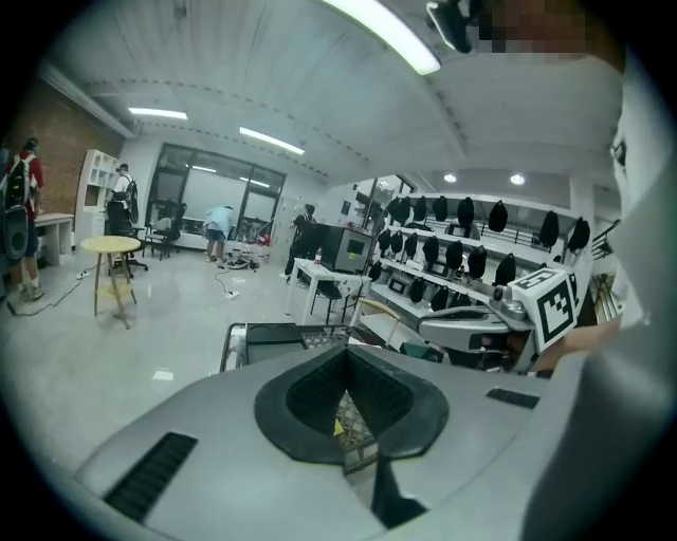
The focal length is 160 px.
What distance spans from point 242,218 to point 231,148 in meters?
1.871

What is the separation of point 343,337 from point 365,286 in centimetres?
120.3

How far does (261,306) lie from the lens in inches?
76.49

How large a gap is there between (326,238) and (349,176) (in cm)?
309.8

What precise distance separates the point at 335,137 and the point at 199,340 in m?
3.445

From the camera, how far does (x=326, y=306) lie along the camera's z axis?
247.6 centimetres

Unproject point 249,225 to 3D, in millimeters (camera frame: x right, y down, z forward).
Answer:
(-2542, -1193, 3934)

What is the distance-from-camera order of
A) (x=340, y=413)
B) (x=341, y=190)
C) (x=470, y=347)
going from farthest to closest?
(x=341, y=190) > (x=340, y=413) > (x=470, y=347)

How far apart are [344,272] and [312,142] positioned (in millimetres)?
2493

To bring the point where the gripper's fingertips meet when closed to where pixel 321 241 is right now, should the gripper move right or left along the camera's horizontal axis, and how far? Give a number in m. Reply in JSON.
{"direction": "left", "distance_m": 0.254}

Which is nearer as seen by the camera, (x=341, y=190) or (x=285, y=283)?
(x=285, y=283)

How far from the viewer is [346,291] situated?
171.5 centimetres

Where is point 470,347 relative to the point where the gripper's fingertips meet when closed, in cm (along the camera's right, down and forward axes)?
(13.9, 3.7, 3.3)

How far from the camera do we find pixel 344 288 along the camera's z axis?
168.7cm

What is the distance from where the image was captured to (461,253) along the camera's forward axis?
3.874 feet

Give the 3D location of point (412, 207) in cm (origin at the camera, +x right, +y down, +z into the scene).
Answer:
(84.3, -74.0, 175.8)

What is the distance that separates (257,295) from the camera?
218.7 centimetres

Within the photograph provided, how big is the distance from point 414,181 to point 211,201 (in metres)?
7.694

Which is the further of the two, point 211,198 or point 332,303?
point 211,198

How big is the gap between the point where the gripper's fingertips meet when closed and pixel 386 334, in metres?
1.986

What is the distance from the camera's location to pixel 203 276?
7.064 ft

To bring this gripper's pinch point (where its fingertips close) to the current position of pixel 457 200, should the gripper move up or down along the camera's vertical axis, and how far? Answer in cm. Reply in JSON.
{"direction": "up", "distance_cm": 72.4}

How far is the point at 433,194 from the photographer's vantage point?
4.783ft

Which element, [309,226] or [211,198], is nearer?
[309,226]

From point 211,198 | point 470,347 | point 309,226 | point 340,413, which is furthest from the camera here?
point 211,198

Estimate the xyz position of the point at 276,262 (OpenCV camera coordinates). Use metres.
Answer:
(-1.707, -0.168, 3.993)

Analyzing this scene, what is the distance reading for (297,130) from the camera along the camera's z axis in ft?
6.854
